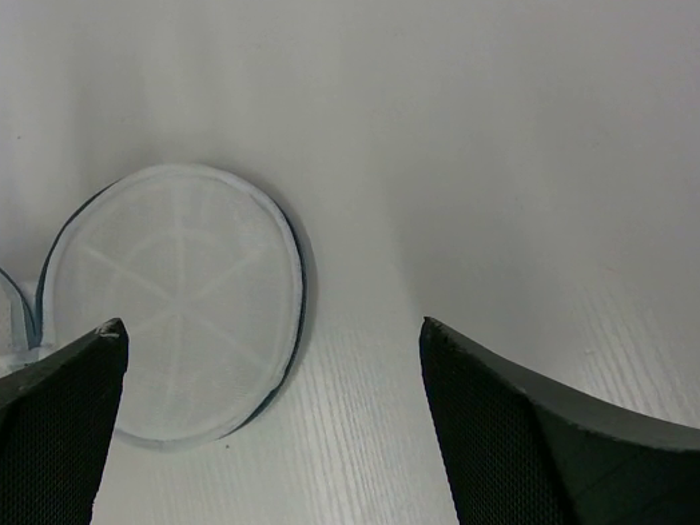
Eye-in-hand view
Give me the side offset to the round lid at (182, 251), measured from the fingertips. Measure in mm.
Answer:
55mm left
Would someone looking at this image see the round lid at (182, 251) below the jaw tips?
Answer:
no
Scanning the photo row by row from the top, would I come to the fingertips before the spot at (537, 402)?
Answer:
yes
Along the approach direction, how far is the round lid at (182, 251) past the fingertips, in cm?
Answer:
13cm
